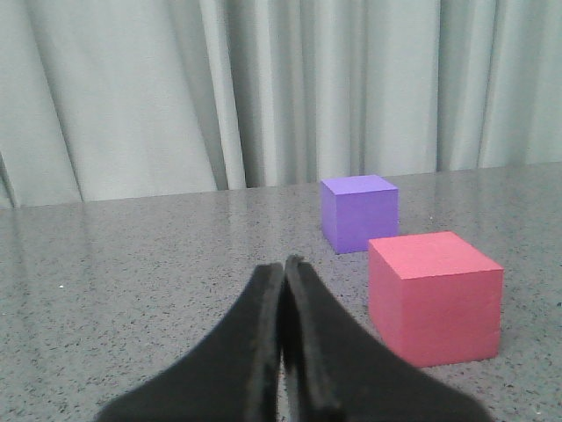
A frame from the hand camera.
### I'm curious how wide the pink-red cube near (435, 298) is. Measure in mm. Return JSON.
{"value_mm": 83}

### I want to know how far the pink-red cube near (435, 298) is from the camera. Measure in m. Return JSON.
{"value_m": 0.242}

